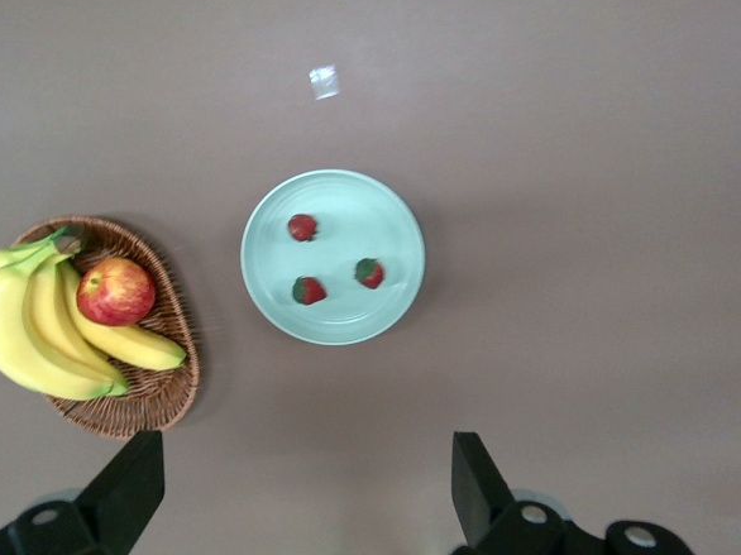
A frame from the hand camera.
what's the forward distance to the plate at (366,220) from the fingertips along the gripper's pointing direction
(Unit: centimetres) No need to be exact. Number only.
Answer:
38
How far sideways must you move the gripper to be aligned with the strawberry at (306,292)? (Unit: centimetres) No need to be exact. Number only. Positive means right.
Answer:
-3
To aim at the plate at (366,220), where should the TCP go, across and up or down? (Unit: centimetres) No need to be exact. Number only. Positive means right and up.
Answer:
(4, 7)
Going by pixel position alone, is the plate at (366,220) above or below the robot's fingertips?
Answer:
above
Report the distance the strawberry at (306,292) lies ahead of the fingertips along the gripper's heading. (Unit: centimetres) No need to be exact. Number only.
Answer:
37
